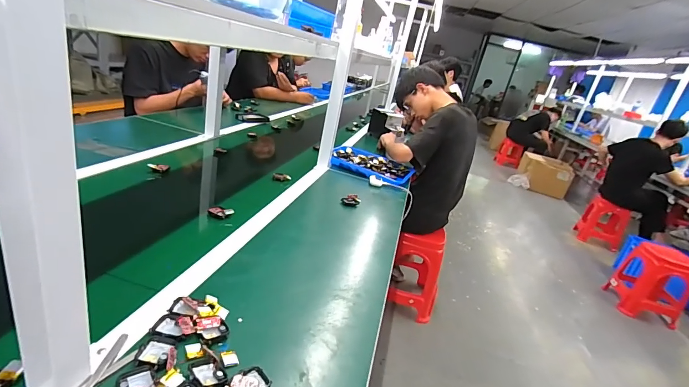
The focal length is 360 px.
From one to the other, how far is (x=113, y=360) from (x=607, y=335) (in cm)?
206.8

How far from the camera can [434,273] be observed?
158.5 cm

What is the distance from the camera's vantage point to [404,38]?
95.58 inches

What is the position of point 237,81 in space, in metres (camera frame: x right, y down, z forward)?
(-0.644, -0.679, 2.189)

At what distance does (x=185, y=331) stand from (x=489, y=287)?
6.045 ft

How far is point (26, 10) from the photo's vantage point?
245 mm

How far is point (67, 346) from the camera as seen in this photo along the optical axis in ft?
1.167

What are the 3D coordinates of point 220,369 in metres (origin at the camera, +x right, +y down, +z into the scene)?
(-0.152, 0.216, 0.440)

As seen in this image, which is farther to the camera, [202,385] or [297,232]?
[297,232]

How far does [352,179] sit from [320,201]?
0.690 feet

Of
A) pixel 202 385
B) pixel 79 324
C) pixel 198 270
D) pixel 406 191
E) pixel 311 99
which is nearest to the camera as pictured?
pixel 79 324

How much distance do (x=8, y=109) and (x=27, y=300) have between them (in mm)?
179

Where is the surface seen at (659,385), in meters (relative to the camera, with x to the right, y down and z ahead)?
(1.328, 0.808, 1.468)

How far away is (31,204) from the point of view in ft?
0.938

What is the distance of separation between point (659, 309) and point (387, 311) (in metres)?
1.508

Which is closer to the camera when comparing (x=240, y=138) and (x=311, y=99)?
(x=240, y=138)

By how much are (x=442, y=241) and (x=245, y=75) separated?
147.9 cm

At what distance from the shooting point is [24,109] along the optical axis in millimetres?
261

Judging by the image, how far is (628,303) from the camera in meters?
1.913

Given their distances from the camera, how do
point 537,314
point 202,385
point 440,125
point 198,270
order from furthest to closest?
point 537,314
point 440,125
point 198,270
point 202,385

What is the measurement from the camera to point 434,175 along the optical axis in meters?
1.497

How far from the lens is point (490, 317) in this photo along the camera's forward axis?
5.884 ft

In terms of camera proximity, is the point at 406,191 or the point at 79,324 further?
the point at 406,191
